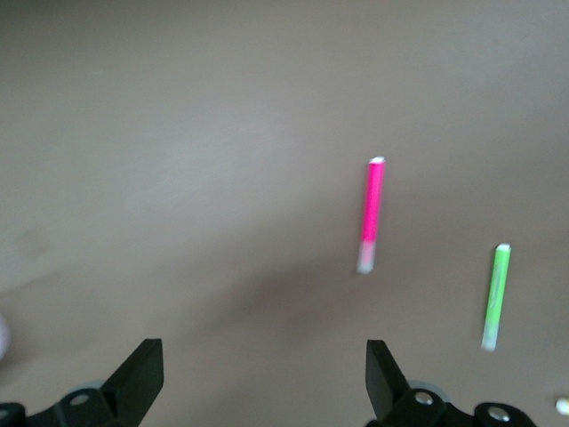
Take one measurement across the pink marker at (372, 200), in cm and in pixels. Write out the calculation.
True size ~ 13.6 cm
Opposite edges: (365, 273), (377, 158)
Size in the image = sqrt((377 - 365)**2 + (273 - 158)**2) = 116 px
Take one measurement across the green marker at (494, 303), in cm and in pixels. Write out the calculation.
True size ~ 13.9 cm
Opposite edges: (488, 350), (504, 243)
Size in the image = sqrt((504 - 488)**2 + (350 - 243)**2) = 108 px
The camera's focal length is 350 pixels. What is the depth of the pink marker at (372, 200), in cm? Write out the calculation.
Distance = focal length * true size / size in the image = 350 * 13.6 / 116 = 41.0 cm
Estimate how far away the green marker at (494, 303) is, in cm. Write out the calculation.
Distance = focal length * true size / size in the image = 350 * 13.9 / 108 = 45.0 cm
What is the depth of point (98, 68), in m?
0.357
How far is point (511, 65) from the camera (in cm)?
41.4
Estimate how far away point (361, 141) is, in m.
0.397
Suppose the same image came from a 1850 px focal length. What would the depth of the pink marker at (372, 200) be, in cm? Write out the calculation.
Distance = focal length * true size / size in the image = 1850 * 13.6 / 116 = 216.9 cm
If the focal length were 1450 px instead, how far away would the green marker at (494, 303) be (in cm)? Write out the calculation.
Distance = focal length * true size / size in the image = 1450 * 13.9 / 108 = 186.6 cm
